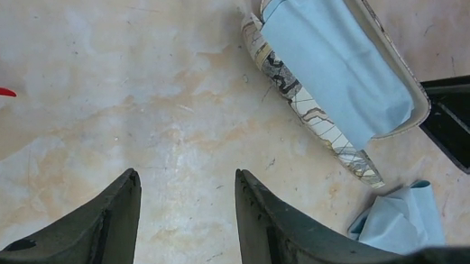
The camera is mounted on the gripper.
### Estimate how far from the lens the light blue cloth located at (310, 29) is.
9.2 in.

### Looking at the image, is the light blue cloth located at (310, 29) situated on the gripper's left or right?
Right.

